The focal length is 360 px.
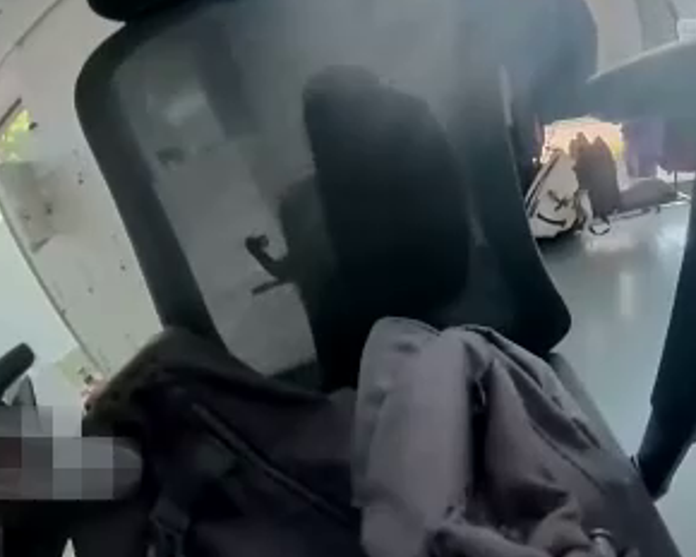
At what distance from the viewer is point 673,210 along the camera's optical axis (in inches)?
71.10

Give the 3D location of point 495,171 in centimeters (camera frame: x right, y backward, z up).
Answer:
(13.5, -33.7, 10.8)

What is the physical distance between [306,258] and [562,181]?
158.1cm

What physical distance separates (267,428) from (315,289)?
7.44 inches

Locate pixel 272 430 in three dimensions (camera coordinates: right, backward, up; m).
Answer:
(-0.062, -0.267, -0.110)

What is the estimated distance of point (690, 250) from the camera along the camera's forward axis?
0.435 ft

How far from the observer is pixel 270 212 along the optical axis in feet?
1.400

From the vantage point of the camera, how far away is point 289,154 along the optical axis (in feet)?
1.328

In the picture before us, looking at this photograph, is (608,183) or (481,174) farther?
(608,183)

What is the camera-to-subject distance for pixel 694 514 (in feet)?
1.332

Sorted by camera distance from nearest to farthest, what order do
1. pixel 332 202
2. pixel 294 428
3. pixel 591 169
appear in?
1. pixel 294 428
2. pixel 332 202
3. pixel 591 169

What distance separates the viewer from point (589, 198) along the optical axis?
1.611 meters

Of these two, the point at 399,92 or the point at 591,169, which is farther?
the point at 591,169

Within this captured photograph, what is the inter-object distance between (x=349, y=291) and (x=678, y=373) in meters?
0.327

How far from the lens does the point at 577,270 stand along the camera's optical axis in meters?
1.609

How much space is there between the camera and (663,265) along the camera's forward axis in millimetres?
1351

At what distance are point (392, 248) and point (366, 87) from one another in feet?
0.534

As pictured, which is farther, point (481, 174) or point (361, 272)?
point (361, 272)

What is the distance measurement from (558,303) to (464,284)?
0.106 m

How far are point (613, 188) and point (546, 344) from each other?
1778mm

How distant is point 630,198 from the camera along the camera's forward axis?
1.637m

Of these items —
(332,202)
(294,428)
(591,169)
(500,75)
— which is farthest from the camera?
(591,169)

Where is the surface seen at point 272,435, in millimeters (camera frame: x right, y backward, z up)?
(-61, -264, -113)
